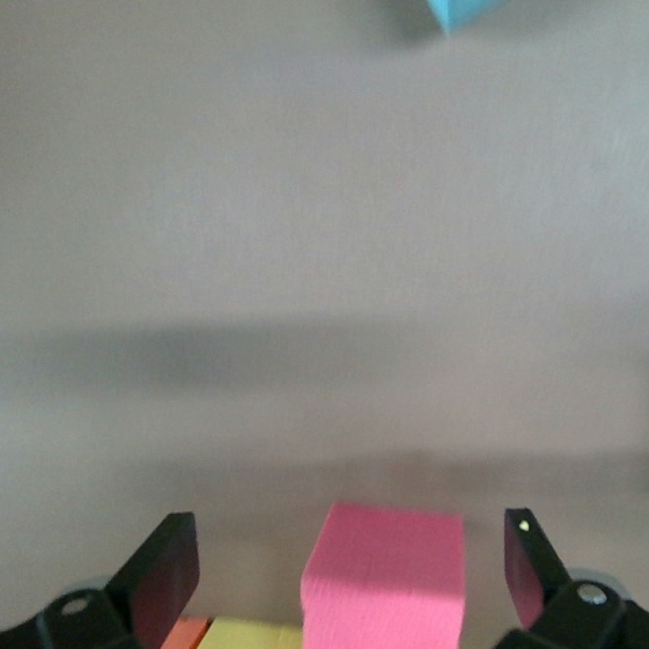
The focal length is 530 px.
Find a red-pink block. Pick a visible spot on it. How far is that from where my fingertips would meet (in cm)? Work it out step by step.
Where the fingertips would meet: pixel (352, 517), depth ≈ 16.4 cm
Red-pink block: pixel (386, 575), depth ≈ 19.5 cm
Forward = object depth - fingertip depth = 19.5 - 16.4 = 3.1 cm
Right of the fingertips ≈ 1.0 cm
Down from the fingertips ≈ 3.3 cm
Straight-line distance = √(forward² + right² + down²) = √(3.1² + 1.0² + 3.3²) = 4.6 cm
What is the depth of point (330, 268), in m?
0.23
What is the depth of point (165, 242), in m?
0.24
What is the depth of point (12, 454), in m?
0.27
